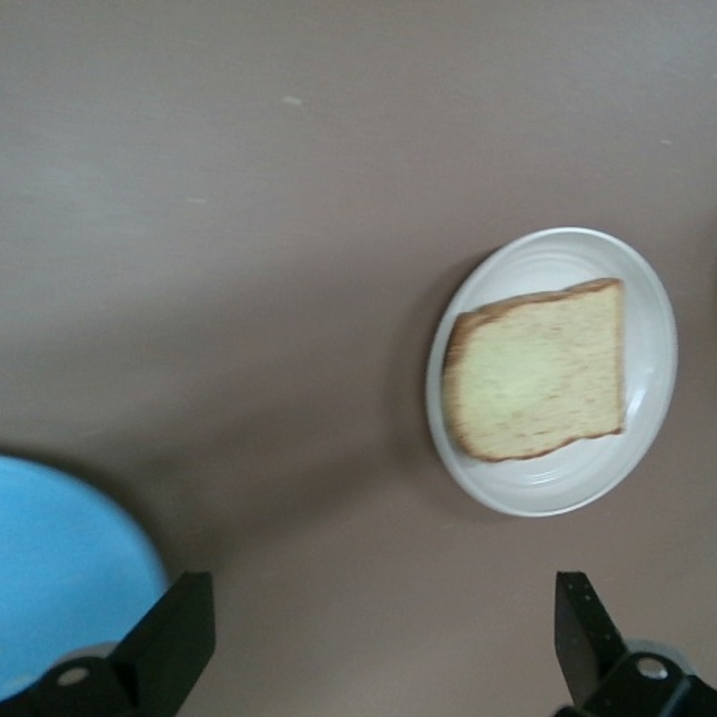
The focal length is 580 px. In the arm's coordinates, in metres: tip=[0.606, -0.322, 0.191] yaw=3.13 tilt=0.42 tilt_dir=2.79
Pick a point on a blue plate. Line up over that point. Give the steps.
Blue plate: pixel (51, 574)
Going straight down, the gripper lands at: (276, 405)
Offset right in the picture ~ -0.125 m
Offset up in the picture ~ -0.072 m
Picture right, in the arm's axes = (cos(yaw), sin(yaw)) = (cos(3.13), sin(3.13)) = (-1.000, 0.012)
Picture up, in the arm's axes = (-sin(yaw), cos(yaw)) = (-0.012, -1.000)
Move = offset right * picture right + offset up * picture up = -0.125 * (-1.000, 0.012) + (-0.072) * (-0.012, -1.000) = (0.126, 0.070) m
New position = tip + move = (0.606, -0.322) + (0.126, 0.070) = (0.732, -0.252) m
Length of the move = sqrt(0.126**2 + 0.070**2) = 0.144 m
Lined up before moving (within 0.02 m)? 0.144 >= 0.02, so no
